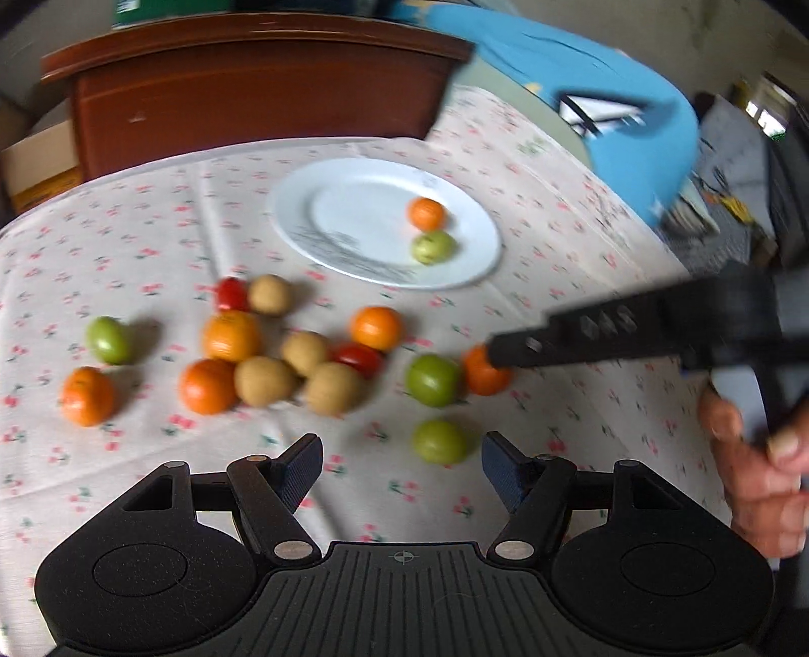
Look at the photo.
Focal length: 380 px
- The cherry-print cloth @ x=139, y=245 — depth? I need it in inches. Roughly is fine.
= 9
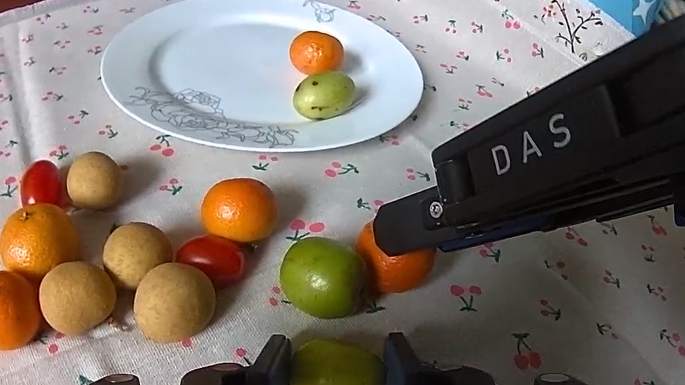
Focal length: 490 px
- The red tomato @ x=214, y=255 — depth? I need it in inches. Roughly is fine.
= 7
